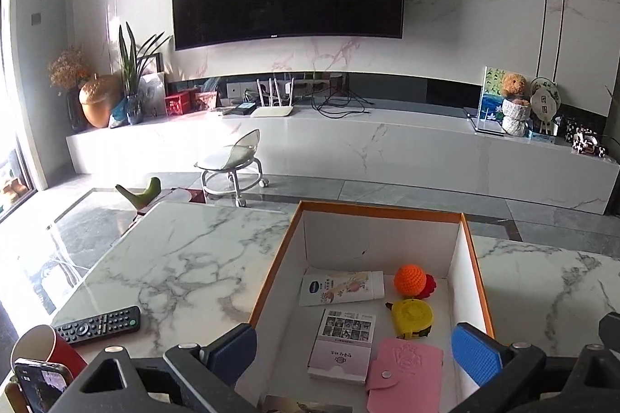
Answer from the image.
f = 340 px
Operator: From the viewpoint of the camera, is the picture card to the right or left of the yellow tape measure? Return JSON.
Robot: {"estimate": "left"}
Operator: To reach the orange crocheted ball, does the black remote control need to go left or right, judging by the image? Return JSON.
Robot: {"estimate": "right"}
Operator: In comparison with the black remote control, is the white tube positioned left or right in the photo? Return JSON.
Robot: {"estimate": "right"}
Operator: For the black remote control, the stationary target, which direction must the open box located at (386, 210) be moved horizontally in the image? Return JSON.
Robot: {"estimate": "left"}
